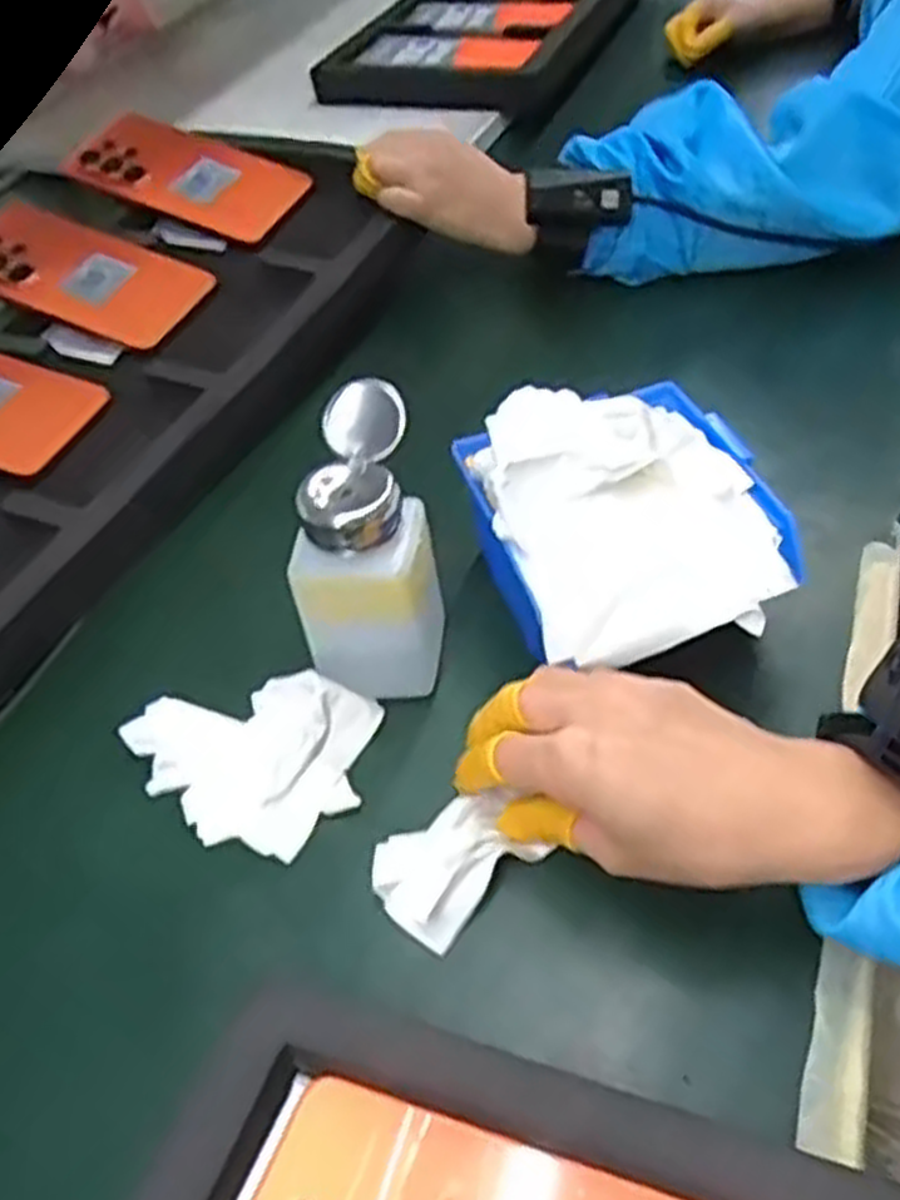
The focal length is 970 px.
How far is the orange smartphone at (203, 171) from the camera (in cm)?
67.8
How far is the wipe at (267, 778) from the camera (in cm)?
40.9
